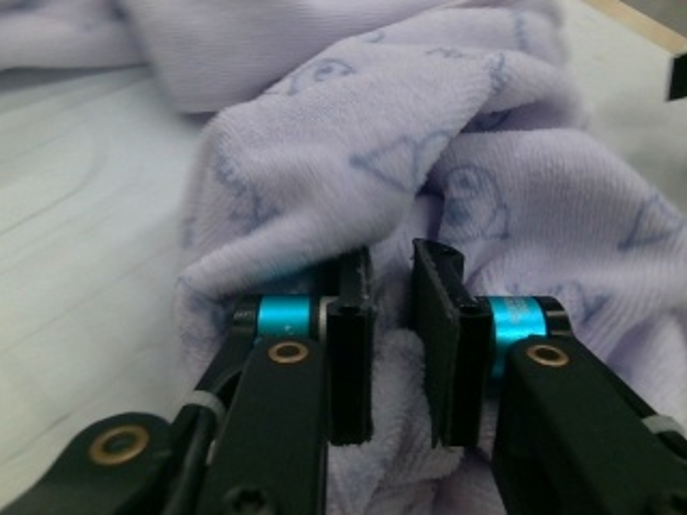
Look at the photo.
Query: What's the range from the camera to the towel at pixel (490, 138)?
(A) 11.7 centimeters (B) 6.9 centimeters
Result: A
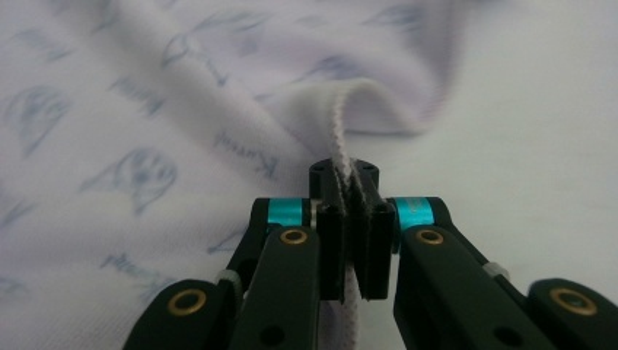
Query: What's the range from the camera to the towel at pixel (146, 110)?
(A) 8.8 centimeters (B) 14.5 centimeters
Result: B
